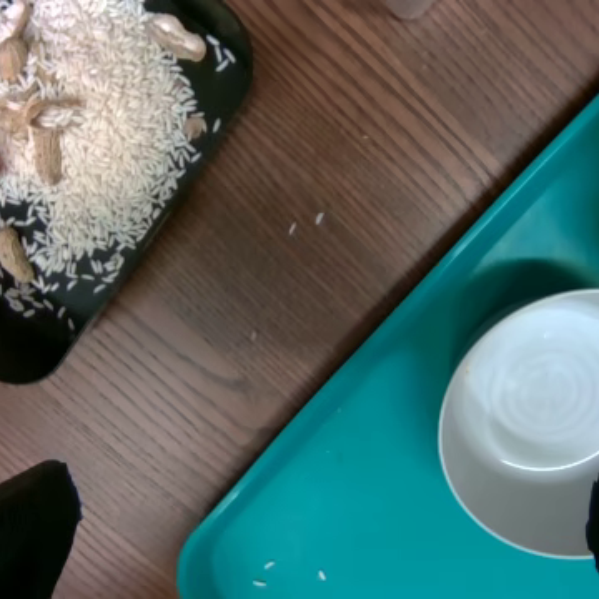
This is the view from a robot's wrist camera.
Seen through the back of a slide of this image, which side holds the black tray at 12,346, left or right?
right

Bucketing x into two bins where bin 0 is the left half, which does the part of the black tray at 12,346 fall in, column 0 or column 1?
column 0

